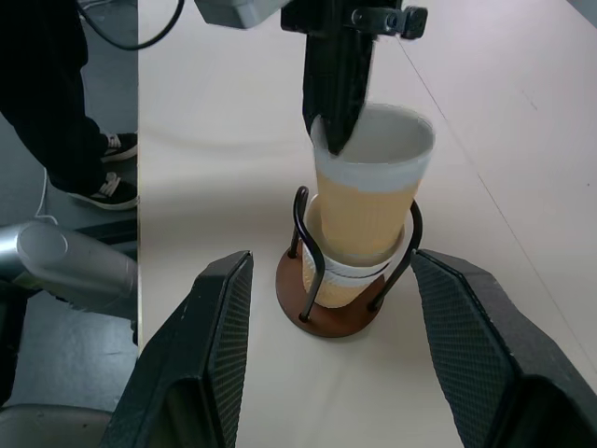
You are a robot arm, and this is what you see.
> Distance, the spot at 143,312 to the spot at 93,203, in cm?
98.0 cm
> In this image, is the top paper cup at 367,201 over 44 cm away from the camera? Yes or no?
No
